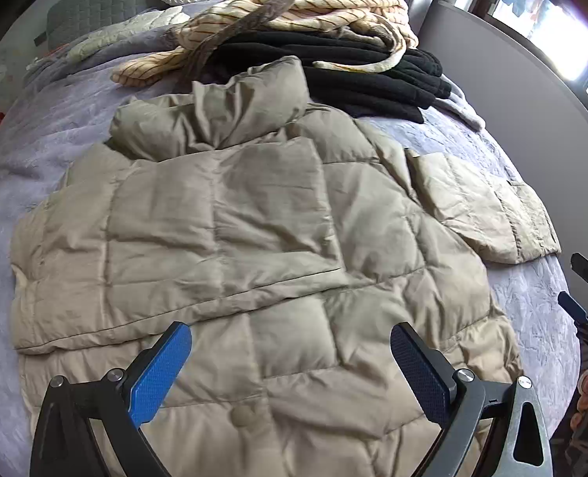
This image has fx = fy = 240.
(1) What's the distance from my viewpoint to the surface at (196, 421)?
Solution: The camera is 11 cm from the surface at (196, 421).
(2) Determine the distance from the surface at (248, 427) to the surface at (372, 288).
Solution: Looks like 13 cm.
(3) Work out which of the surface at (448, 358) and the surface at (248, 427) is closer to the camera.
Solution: The surface at (248, 427), by the look of it.
